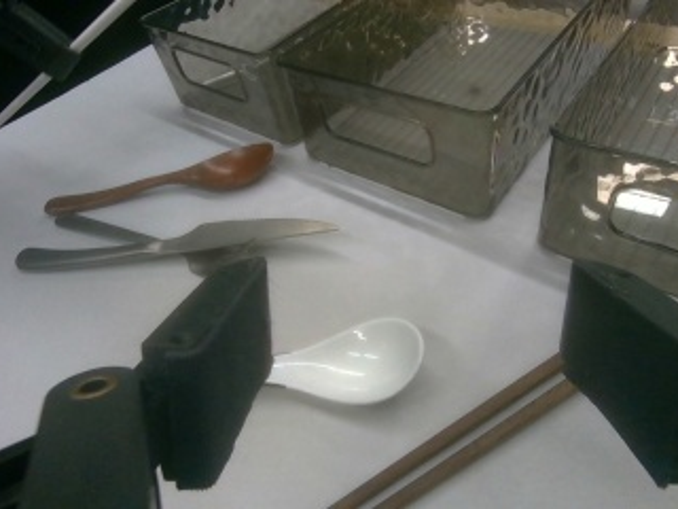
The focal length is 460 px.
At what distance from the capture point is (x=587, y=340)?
87 mm

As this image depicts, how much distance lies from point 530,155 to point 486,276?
0.330 ft

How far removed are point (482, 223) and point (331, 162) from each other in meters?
0.119

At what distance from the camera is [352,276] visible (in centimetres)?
27.0

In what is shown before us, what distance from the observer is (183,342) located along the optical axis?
2.66 inches

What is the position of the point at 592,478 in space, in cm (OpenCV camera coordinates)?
(10.2, 9.0, 17.7)

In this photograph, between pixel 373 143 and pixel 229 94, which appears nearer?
pixel 373 143

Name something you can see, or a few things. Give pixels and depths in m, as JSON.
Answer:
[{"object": "white ceramic spoon", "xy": [357, 361], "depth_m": 0.233}, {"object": "brown chopsticks", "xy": [482, 442], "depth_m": 0.193}, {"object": "knife", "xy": [189, 242], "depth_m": 0.302}, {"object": "brown wooden spoon", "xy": [168, 179], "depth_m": 0.353}]

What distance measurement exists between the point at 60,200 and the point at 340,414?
0.939 ft

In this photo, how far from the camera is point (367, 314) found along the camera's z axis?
0.251m

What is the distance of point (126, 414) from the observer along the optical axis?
5.9cm

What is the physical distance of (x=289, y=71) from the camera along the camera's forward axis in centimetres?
29.1

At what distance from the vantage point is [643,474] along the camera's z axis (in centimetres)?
17.4

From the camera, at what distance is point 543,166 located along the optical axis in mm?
297

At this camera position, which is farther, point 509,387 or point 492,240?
point 492,240

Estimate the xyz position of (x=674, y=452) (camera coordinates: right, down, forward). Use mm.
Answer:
(52, 31, 67)

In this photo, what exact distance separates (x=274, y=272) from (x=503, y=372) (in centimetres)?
14.4

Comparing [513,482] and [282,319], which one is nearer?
[513,482]
